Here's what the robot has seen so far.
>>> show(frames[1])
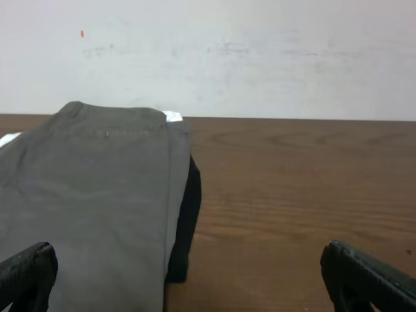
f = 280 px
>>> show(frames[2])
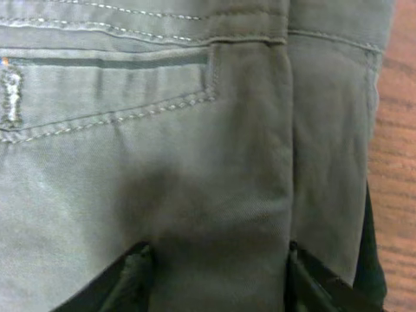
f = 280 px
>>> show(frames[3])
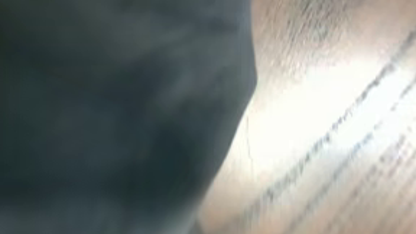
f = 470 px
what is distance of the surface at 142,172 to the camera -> ~15.2cm.
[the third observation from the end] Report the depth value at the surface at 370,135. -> ~58.2cm.
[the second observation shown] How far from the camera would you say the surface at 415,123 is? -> ~12.9cm.
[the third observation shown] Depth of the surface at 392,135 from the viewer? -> ~16.6cm.
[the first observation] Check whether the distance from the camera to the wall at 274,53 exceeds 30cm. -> Yes.
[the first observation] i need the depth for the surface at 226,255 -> ~30.2cm.
